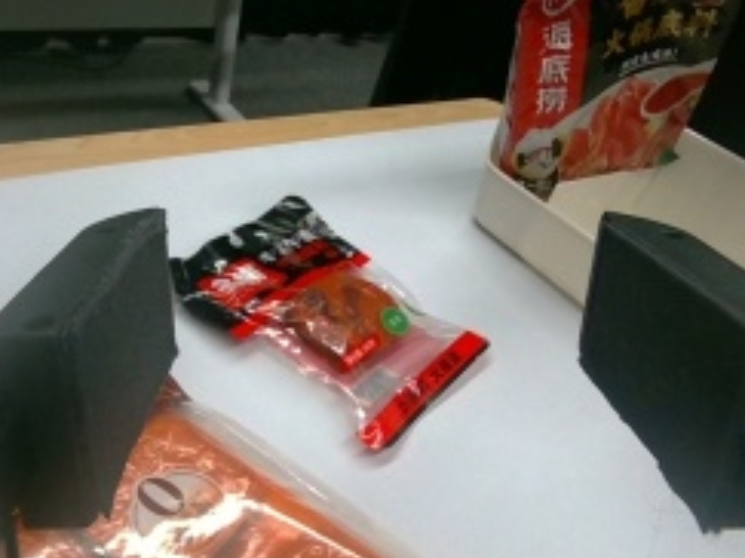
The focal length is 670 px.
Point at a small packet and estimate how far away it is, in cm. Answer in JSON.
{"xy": [280, 280], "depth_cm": 36.7}
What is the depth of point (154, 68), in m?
2.17
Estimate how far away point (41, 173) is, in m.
0.43
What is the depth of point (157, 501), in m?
0.24
